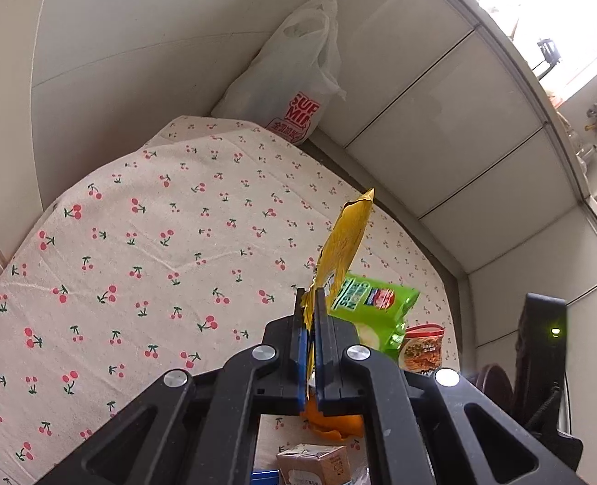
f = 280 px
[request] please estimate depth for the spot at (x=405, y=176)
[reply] ~92.8 centimeters
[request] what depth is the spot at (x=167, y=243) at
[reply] ~23.4 centimeters
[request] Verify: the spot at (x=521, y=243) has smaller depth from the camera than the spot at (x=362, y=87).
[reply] no
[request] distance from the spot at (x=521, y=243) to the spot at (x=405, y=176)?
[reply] ~61.5 centimeters
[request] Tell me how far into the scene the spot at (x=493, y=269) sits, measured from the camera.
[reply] ~99.9 centimeters
